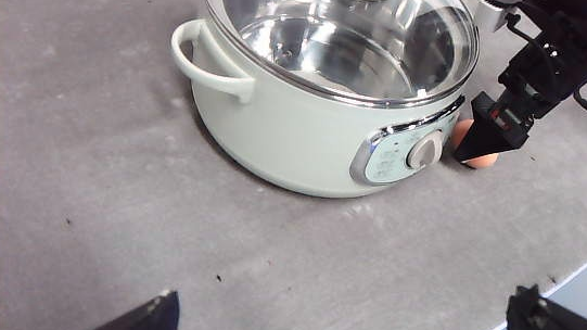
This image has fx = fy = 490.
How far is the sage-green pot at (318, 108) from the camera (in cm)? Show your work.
Real size ≈ 23.2 cm
Opposite edges: (181, 71), (473, 71)
Size in the image = 473 - 181 = 292 px
Depth = focal length * real size / size in the image = 490 * 23.2 / 292 = 38.9 cm
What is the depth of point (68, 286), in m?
0.363
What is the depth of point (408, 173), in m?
0.435
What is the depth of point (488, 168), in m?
0.552
